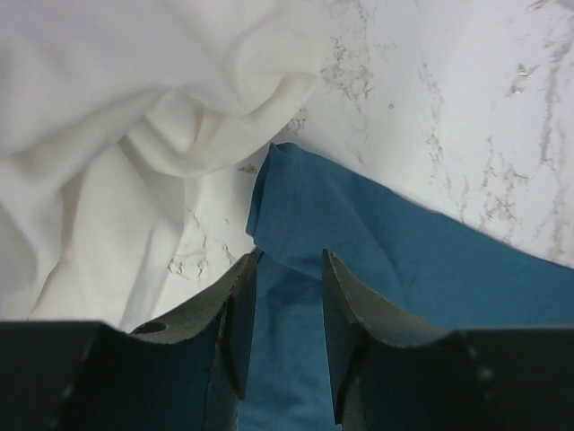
1. Does the white cloth at (117,135) or the spot at (544,241) sit farther from the camera?
the spot at (544,241)
2. Which has the larger depth value, the spot at (163,286) or the spot at (27,55)?
the spot at (163,286)
3. Verify: the spot at (221,218) has smaller depth from the camera than the spot at (501,239). (yes/no)
yes
4. How far back from the lens is the spot at (371,300) in mm? Roughly is fine. Spell it out.
ninety-three millimetres
5. What's the z-distance of the spot at (266,269) from the camera in mm? Roughly is fine. Spell it out.
two hundred forty-five millimetres
6. Give me the direct distance from the white cloth at (117,135) to the spot at (544,241). Answer in mm. Roughly is fine. Spell it out.
three hundred thirty millimetres
7. How far do you reckon the spot at (163,286) is from the spot at (501,239) in mm? Roughly is fine. Spell it out.
two hundred sixty-four millimetres
8. What distance is there between the spot at (221,218) and the spot at (266,269) in mm? Roughly is fine. Spell it out.
forty-eight millimetres
